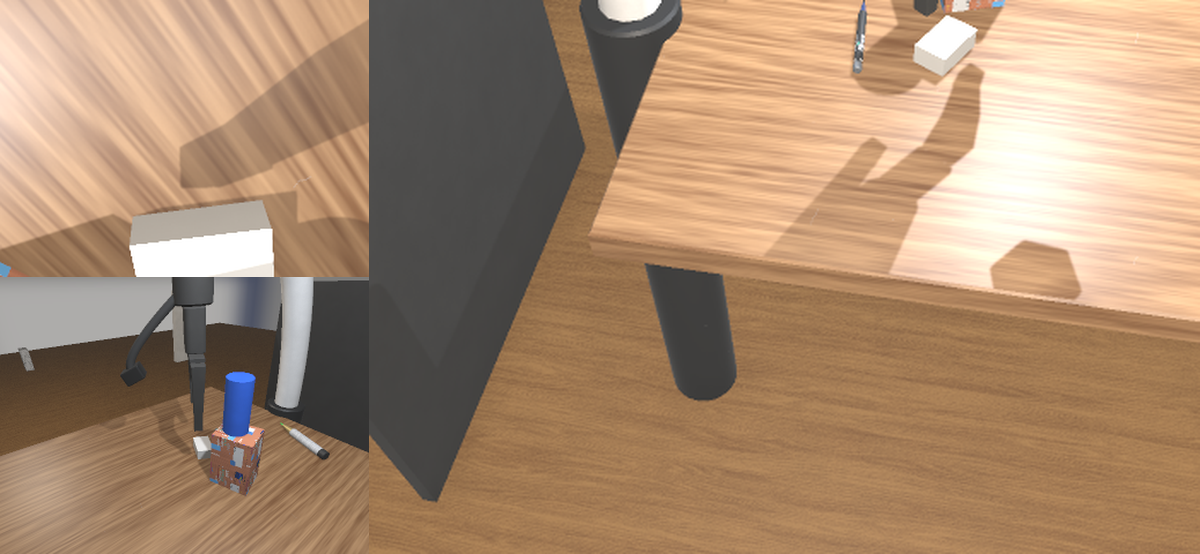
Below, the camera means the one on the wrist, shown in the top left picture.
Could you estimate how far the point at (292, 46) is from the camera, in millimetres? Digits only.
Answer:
157
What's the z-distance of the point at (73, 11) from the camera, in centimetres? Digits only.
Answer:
15.0
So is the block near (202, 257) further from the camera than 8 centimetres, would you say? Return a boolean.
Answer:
True
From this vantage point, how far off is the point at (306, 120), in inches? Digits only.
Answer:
6.6
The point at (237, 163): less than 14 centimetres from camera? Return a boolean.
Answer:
False
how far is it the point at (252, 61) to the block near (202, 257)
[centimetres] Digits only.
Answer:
6.6
